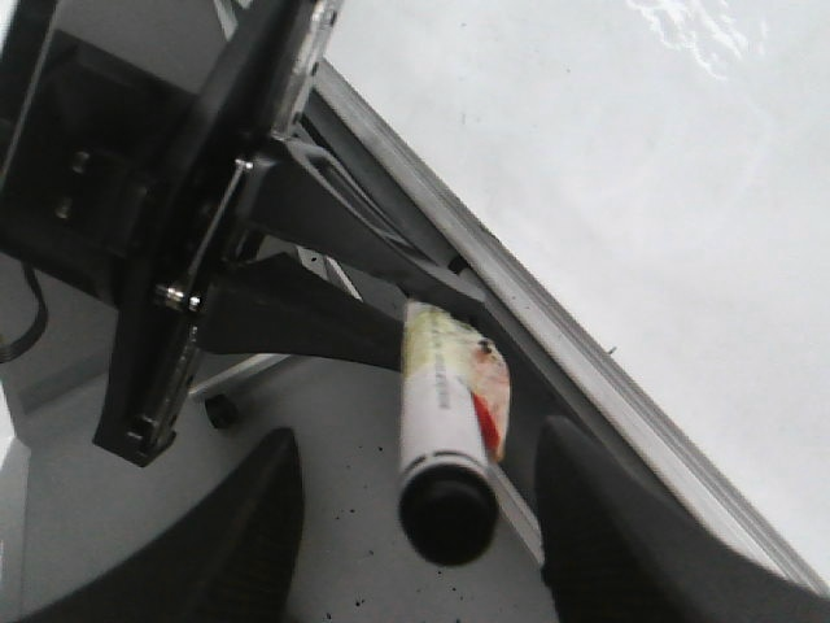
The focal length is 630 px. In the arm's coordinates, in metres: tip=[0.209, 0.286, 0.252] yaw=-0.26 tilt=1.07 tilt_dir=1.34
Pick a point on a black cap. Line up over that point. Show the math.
Black cap: at (446, 518)
Spot straight below the gripper: (423, 470)
Gap right in the image ≈ 0.004 m
Gap up in the image ≈ -0.016 m
Image right, in the arm's axes = (cos(yaw), sin(yaw)) = (cos(-0.26), sin(-0.26)) = (0.966, -0.257)
Image up, in the arm's axes = (-sin(yaw), cos(yaw)) = (0.257, 0.966)
Move = gap right × image right + gap up × image up = 0.004 × (0.966, -0.257) + (-0.016) × (0.257, 0.966) = (0.000, -0.016) m
New position = tip + move = (0.209, 0.286) + (0.000, -0.016) = (0.209, 0.270) m
Distance to move = √(0.000² + (-0.016)²) = 0.016 m
Lined up to begin with (within 0.02 m)? 0.016 < 0.02, so yes
